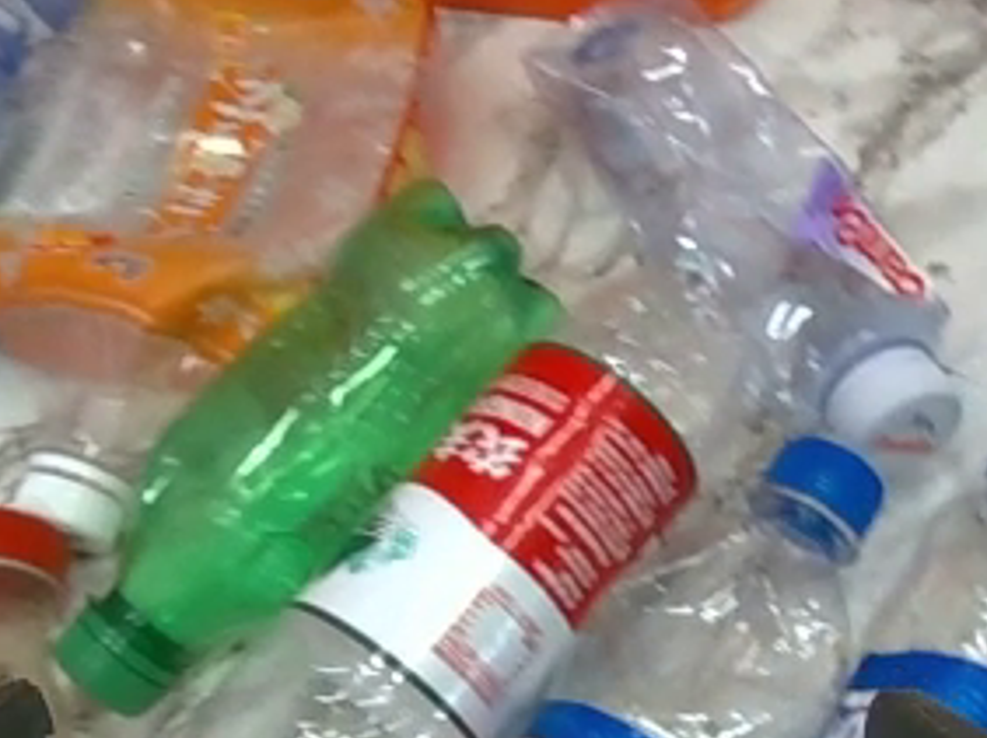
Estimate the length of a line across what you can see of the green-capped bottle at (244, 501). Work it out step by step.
Actual span ≈ 15.9 cm
Opposite edges: (75, 681), (502, 228)
Span in pixels = √((502 − 75)² + (681 − 228)²) = 623 px
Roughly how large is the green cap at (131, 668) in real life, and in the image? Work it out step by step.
Actual span ≈ 2.9 cm
Opposite edges: (75, 624), (166, 695)
Span in pixels = √((166 − 75)² + (695 − 624)²) = 115 px
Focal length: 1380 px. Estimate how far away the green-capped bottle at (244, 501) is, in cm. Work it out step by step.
Depth = focal length × actual span / span in pixels = 1380 × 15.9 / 623 = 35.2 cm
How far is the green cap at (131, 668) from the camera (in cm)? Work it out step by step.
Depth = focal length × actual span / span in pixels = 1380 × 2.9 / 115 = 34.8 cm
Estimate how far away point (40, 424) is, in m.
0.416
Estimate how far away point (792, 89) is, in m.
0.451
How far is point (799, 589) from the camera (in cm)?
32.6
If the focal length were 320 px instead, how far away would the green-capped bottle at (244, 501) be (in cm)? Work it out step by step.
Depth = focal length × actual span / span in pixels = 320 × 15.9 / 623 = 8.2 cm
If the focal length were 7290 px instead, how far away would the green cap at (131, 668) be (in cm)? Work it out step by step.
Depth = focal length × actual span / span in pixels = 7290 × 2.9 / 115 = 183.8 cm
